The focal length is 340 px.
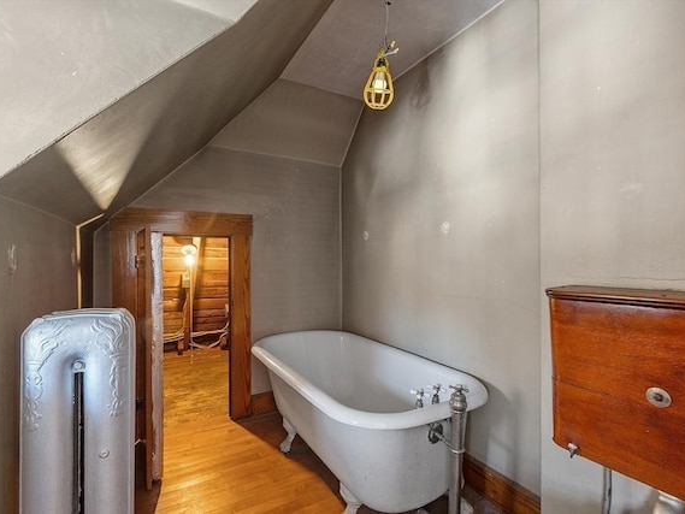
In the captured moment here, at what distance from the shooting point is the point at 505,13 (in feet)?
5.82

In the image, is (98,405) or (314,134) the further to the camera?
(314,134)

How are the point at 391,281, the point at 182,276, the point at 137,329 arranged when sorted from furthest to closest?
1. the point at 182,276
2. the point at 391,281
3. the point at 137,329

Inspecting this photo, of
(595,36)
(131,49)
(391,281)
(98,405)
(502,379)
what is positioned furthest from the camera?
(391,281)

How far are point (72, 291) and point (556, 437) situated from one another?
91.3 inches

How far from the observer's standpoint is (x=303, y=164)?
3215 mm

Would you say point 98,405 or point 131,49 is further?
point 98,405

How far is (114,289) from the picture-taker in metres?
2.51

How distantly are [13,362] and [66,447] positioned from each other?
0.29m

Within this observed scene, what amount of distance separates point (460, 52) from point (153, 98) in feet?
5.99

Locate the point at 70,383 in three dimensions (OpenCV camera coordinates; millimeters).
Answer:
(-775, 361, 981)

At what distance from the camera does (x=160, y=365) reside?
213 cm

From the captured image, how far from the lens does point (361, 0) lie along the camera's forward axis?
1.75 metres

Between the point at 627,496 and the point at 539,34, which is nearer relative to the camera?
the point at 627,496

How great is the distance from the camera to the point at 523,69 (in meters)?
1.69

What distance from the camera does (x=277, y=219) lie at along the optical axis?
3104 mm

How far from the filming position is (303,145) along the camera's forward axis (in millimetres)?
3125

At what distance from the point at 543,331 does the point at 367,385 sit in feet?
4.99

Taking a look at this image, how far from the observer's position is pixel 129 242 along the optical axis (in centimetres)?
255

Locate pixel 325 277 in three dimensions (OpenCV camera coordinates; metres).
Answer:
(-0.16, 0.20, 3.31)

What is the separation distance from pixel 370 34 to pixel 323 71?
544 millimetres

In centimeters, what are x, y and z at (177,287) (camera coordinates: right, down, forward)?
(-257, 47, 533)

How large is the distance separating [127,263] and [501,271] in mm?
2559
